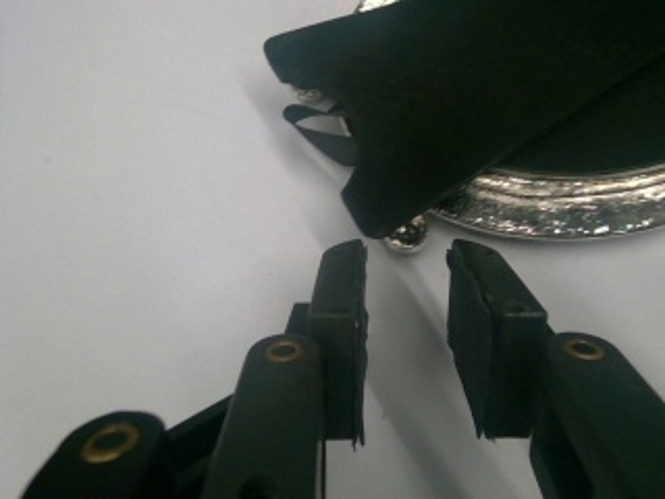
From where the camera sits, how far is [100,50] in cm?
15.6

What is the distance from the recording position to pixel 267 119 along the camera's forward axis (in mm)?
140

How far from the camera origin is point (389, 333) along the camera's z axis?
114mm

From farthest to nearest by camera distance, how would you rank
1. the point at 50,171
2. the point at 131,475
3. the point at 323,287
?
the point at 50,171, the point at 323,287, the point at 131,475

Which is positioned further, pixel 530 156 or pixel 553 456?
pixel 530 156

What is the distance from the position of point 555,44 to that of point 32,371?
0.162 m

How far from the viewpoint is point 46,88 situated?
152 millimetres

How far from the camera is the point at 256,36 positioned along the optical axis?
5.97 inches

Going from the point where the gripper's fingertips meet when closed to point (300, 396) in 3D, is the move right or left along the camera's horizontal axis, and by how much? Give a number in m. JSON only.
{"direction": "left", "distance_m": 0.022}

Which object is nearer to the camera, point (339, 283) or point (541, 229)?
point (339, 283)

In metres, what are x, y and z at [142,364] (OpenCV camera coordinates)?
(-0.048, 0.029, 0.118)

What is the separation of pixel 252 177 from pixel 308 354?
0.256 ft

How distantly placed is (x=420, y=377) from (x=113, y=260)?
0.089 metres

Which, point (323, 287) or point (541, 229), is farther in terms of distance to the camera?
point (541, 229)

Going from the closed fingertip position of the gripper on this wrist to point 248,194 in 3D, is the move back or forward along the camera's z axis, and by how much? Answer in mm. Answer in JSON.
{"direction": "forward", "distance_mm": 21}

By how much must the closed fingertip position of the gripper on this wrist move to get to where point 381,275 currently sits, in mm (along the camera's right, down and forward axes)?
(-5, 0, 8)

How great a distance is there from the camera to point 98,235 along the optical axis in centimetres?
13.2

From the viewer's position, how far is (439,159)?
4.34 inches

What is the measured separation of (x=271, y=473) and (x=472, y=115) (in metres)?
0.097

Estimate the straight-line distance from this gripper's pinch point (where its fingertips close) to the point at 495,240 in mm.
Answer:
29

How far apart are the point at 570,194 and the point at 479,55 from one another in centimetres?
4.5

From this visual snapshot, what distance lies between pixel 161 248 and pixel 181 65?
2.49 inches

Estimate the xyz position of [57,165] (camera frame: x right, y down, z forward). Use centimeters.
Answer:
(-8.2, -2.5, 14.2)

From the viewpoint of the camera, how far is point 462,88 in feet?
0.380

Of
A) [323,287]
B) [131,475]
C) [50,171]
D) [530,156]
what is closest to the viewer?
[131,475]

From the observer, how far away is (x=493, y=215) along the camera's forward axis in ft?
0.382

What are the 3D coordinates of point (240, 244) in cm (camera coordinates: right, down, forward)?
(-2.5, -0.1, 12.7)
